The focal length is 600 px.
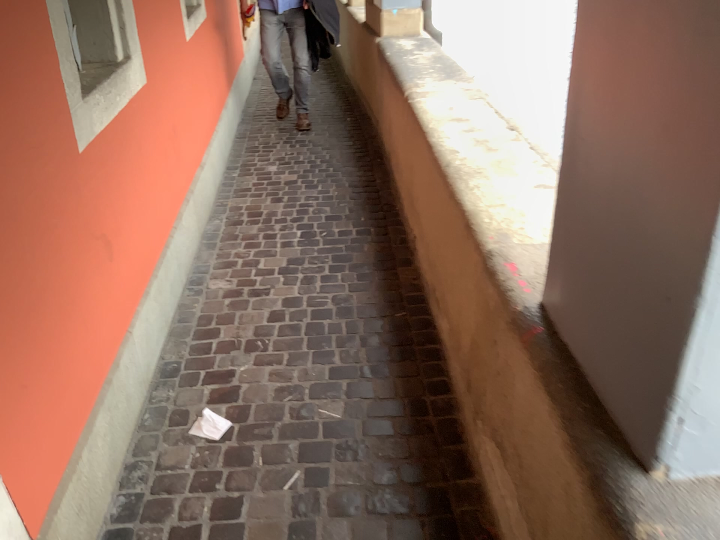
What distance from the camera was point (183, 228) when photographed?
290cm

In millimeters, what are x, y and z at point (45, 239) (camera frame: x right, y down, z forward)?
(-737, -75, 1436)

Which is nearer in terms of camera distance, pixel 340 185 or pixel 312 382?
pixel 312 382

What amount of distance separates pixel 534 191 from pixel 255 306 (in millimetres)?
1271

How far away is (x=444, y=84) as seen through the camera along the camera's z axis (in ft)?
10.5

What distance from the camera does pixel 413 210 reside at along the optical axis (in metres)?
2.78

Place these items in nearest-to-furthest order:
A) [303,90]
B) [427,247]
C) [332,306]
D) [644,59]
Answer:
[644,59] → [427,247] → [332,306] → [303,90]

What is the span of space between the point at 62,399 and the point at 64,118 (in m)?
0.73

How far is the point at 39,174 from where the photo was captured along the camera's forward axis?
4.69ft

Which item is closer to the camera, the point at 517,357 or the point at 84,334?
the point at 517,357

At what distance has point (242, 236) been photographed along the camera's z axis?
3209 millimetres

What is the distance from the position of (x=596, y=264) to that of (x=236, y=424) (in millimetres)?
1318

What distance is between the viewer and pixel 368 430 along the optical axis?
1.91 meters

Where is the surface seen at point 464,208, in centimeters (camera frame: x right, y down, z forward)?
(33, -19, 183)

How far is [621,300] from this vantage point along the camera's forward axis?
0.94 meters

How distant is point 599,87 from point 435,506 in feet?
3.84

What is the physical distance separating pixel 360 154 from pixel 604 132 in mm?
3379

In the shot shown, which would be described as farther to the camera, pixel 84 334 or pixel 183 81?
pixel 183 81

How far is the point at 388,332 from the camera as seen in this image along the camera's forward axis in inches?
93.7

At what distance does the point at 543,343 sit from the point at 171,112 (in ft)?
7.27

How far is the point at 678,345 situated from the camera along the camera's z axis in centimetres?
82

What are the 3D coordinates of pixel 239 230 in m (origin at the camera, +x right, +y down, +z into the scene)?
(-0.62, -0.22, 3.27)

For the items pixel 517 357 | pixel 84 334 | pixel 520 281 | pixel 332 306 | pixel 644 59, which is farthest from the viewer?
pixel 332 306
